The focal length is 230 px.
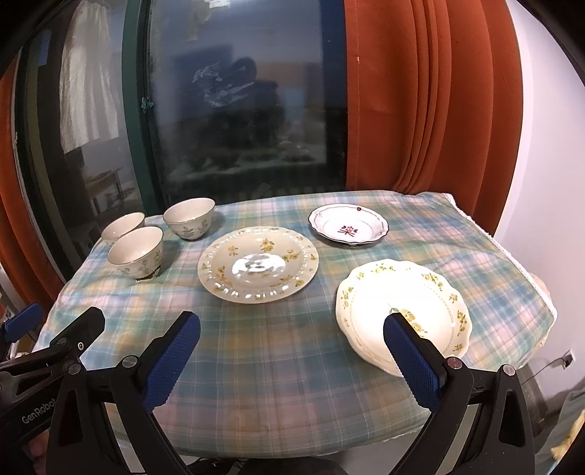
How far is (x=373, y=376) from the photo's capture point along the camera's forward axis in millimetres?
231

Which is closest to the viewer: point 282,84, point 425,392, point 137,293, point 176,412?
point 425,392

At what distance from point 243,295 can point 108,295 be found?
30.0 centimetres

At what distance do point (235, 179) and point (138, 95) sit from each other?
487 mm

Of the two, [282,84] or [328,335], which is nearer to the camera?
[328,335]

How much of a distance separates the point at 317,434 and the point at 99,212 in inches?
52.44

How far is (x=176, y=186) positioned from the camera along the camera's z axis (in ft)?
2.457

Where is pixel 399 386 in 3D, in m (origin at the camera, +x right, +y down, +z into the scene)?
(0.132, 0.166, 0.214)

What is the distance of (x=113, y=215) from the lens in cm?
90.2

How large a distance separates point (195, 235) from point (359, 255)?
34.5cm

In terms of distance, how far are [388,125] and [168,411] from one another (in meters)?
0.787

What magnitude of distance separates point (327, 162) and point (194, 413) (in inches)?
32.22

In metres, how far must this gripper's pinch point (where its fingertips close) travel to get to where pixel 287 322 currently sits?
0.192

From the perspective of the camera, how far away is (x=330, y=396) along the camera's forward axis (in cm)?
21.6

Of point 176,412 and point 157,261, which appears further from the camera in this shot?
point 157,261

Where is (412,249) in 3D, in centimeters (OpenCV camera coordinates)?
(26.2, -0.3, 43.3)

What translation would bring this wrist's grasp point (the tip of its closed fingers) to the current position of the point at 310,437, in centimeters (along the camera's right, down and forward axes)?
(2.0, 16.1, 4.8)

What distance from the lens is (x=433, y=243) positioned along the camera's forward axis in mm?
436

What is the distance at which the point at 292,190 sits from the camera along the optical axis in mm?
829

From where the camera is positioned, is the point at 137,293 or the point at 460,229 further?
the point at 460,229

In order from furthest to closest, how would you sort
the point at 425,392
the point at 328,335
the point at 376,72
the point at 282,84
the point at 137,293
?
the point at 282,84
the point at 376,72
the point at 137,293
the point at 328,335
the point at 425,392

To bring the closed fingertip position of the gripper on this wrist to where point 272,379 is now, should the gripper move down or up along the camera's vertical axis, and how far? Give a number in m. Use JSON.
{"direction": "down", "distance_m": 0.118}

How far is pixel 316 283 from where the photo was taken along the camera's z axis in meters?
0.372

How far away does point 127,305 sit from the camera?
12.53 inches

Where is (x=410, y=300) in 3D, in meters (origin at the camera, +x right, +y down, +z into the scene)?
(0.191, 0.079, 0.317)

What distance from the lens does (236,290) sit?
317mm

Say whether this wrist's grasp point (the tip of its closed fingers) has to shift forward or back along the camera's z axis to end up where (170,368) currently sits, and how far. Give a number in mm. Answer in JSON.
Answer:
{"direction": "back", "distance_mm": 58}
